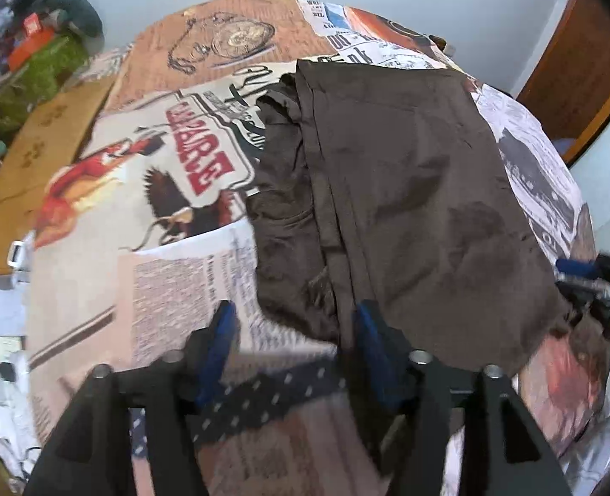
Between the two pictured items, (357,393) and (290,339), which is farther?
(290,339)

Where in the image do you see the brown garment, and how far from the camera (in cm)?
[402,187], 17.2 cm

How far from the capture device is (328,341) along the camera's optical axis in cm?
12.6

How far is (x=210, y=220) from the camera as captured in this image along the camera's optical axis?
0.176m

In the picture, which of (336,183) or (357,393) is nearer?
(357,393)

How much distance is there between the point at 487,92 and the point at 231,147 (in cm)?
42.5

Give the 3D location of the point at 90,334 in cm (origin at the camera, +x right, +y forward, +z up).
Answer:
(-16.0, 13.9, -6.7)

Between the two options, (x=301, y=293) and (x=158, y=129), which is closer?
(x=301, y=293)

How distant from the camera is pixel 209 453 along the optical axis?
0.096 metres

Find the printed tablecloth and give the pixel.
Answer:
(177, 289)

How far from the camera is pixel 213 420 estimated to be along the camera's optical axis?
0.106 meters

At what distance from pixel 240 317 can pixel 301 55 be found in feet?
1.362

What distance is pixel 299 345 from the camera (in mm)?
127

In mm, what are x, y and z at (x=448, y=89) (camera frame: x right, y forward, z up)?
(174, 235, 187)

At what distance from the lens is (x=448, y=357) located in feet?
0.346

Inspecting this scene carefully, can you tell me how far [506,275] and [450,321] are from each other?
0.190 feet

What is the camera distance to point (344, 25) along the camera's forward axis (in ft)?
1.450

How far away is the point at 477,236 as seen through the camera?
157 mm

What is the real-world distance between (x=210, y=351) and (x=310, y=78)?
0.866ft
